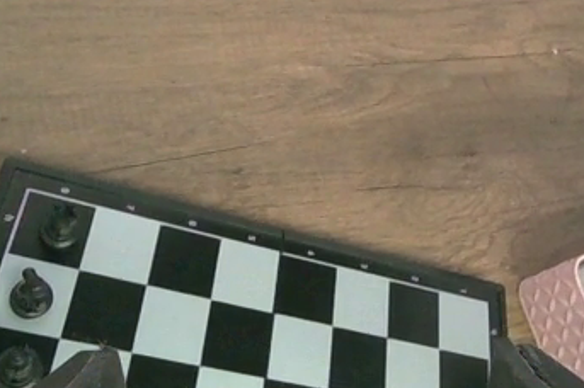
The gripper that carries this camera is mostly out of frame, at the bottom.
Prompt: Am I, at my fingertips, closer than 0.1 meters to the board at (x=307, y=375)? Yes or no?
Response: No

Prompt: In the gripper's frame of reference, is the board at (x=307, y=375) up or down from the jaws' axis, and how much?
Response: 0.167 meters down

